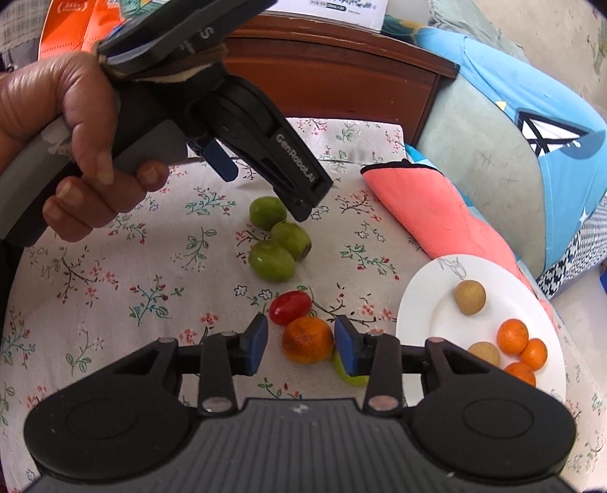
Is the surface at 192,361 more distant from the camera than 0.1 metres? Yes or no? No
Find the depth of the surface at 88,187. 10.7 centimetres
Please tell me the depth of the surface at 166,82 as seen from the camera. 9.8 centimetres
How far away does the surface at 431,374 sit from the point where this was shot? 7.0 centimetres
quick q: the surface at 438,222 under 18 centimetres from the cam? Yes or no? No
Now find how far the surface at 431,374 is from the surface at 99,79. 16.9 centimetres
